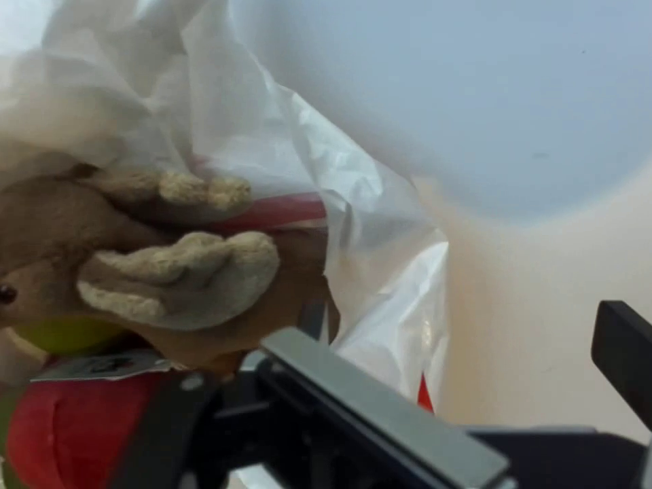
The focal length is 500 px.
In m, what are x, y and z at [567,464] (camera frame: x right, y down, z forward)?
(0.041, 0.037, 0.081)

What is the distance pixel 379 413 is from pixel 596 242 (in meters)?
0.244

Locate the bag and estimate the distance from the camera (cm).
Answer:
(380, 285), 21.1 cm

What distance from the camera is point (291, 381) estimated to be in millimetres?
106

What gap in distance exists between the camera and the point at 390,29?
222mm

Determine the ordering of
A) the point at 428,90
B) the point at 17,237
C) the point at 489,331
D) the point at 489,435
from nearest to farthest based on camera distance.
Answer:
the point at 489,435 < the point at 17,237 < the point at 428,90 < the point at 489,331

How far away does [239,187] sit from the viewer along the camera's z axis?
0.608ft

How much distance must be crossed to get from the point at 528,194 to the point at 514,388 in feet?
0.499

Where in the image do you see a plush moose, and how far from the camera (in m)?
[54, 238], 0.170 m

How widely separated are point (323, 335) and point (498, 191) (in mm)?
168

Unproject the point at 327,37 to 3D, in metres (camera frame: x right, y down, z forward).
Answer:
(0.001, -0.093, 0.225)

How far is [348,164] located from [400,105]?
2.35 inches

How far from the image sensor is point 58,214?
0.562 ft

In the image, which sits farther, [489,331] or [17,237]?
[489,331]

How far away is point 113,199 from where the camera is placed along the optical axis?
0.182 metres

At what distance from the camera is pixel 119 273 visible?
16.7cm

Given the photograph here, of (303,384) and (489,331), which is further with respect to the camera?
(489,331)

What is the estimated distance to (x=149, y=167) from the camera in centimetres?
18.6

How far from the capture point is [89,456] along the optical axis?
22.4 centimetres
